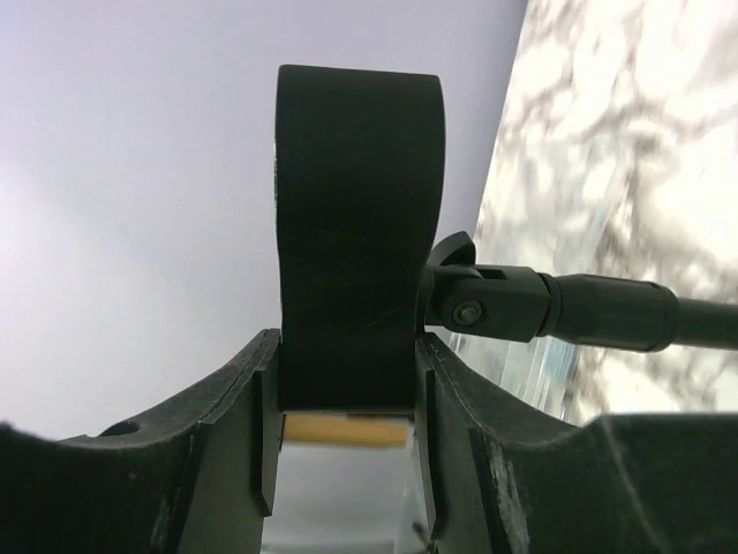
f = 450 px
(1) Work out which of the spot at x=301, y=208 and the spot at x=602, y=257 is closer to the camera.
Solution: The spot at x=301, y=208.
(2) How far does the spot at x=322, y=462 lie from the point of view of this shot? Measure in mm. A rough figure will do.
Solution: About 822 millimetres.
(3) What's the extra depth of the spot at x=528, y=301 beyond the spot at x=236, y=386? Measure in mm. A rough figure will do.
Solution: About 44 millimetres.
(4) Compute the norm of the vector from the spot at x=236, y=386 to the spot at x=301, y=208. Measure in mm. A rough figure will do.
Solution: About 42 millimetres.
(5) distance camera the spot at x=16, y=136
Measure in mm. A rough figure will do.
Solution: About 603 millimetres.
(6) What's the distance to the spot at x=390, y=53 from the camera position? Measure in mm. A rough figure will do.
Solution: About 606 millimetres.
